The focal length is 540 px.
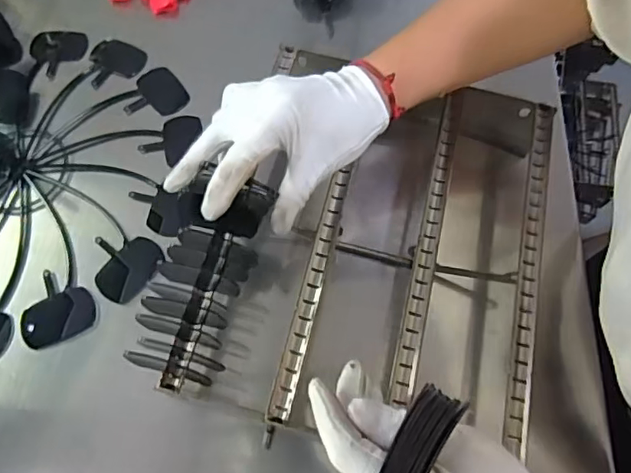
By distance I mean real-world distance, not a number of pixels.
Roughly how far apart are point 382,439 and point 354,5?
1.569 ft

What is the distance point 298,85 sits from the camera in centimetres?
37.0

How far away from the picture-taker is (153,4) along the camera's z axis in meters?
0.560

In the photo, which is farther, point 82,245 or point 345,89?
point 82,245

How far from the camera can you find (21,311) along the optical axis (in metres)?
0.441

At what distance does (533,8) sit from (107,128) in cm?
38.2

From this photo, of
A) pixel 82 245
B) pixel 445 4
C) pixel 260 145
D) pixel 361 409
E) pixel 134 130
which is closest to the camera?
pixel 361 409

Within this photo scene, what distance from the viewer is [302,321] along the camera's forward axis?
1.272ft

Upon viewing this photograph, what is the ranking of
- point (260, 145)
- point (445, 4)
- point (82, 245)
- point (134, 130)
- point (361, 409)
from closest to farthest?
point (361, 409)
point (260, 145)
point (445, 4)
point (82, 245)
point (134, 130)

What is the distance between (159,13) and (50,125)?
6.74 inches

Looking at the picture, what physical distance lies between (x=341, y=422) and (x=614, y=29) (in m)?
0.314

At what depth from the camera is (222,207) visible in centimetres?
35.3

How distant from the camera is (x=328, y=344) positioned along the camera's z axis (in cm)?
49.0

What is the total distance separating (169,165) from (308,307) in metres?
0.201

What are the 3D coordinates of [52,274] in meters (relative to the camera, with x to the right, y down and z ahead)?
(-0.222, 0.032, 0.452)

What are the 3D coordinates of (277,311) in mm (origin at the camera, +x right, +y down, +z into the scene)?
(-36, 70, 514)

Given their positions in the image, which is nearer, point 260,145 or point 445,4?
point 260,145

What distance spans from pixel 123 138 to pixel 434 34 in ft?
0.979

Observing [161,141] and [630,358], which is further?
[161,141]

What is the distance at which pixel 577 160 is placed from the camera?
1222 mm

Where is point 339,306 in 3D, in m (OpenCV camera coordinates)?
(0.021, 0.064, 0.503)

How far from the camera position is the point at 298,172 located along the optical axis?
0.375 metres

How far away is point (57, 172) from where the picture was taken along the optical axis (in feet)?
1.596
